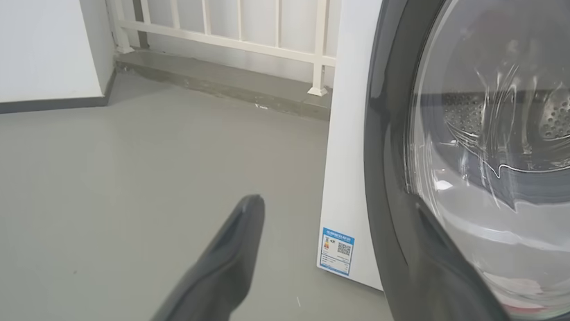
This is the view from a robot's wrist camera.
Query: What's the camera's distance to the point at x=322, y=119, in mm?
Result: about 1391mm
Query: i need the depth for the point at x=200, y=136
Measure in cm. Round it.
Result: about 129cm
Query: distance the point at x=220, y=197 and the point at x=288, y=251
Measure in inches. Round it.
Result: about 11in
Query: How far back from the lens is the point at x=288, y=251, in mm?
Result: about 811mm
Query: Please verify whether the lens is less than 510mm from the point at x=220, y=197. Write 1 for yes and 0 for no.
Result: 0
